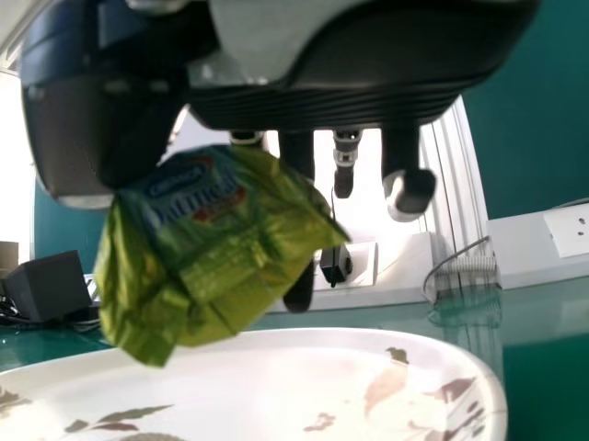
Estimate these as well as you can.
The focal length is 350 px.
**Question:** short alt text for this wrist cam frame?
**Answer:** Robot gripper holding a crumpled packet over a plate

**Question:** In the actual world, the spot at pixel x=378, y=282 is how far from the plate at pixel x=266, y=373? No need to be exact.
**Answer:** About 12 in.

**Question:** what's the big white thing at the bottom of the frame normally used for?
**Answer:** Serving or holding food

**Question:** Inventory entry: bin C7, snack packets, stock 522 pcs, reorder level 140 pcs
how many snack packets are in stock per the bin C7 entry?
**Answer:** The entry lists 522 pcs in stock.

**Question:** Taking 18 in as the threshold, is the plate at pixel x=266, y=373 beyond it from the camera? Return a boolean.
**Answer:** False

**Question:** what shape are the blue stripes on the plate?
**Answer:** No blue stripes, it has a leaf pattern

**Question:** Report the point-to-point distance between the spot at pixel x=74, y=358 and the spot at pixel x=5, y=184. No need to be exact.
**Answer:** About 56 in.

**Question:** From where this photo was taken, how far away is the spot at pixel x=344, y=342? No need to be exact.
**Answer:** About 10 in.

